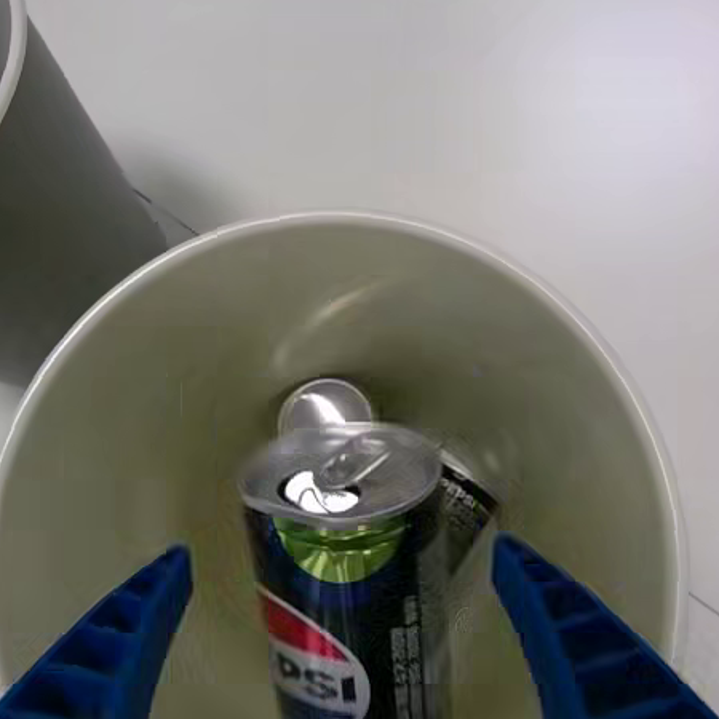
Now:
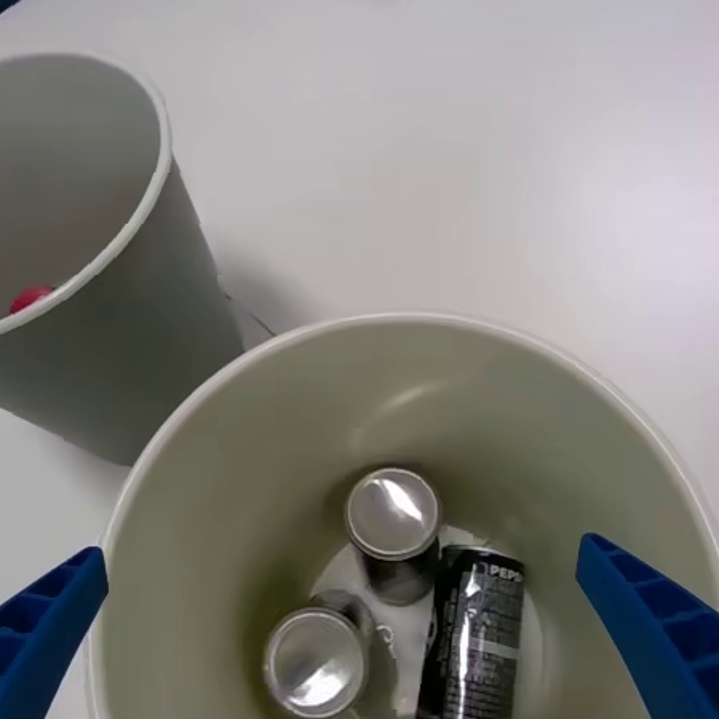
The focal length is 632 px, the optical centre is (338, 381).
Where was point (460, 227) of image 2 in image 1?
[394, 99]
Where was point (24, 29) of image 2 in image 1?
out of view
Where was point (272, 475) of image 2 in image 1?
[191, 402]
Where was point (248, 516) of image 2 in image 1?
[170, 448]
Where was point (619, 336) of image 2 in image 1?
[566, 214]
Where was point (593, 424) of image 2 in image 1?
[530, 330]
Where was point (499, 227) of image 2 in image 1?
[436, 97]
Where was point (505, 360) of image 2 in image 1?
[431, 264]
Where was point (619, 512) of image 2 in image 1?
[559, 420]
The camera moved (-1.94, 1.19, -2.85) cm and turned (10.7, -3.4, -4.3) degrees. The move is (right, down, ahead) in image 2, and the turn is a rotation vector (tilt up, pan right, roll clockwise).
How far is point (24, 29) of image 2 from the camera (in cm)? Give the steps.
Match in image 1: out of view, so can't triangulate
Estimated depth ≈ 77.4 cm
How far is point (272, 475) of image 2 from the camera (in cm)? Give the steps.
Match in image 1: (191, 402)
Lens distortion: small
Without the rotation = (191, 402) rotated by (-10.7, 3.4, 4.3) degrees = (222, 511)
Shift in x = 222 - 272 = -50 px
Pixels from centre = 222 - 338 = -116 px
Depth = (focal length · move right - pixels from centre · move ahead) / shift = (632 · (-1.94) - (-116) · (-2.85)) / (-50) = (-1226.08 - 330.6) / (-50) = -1556.68 / (-50) = 31.1 cm
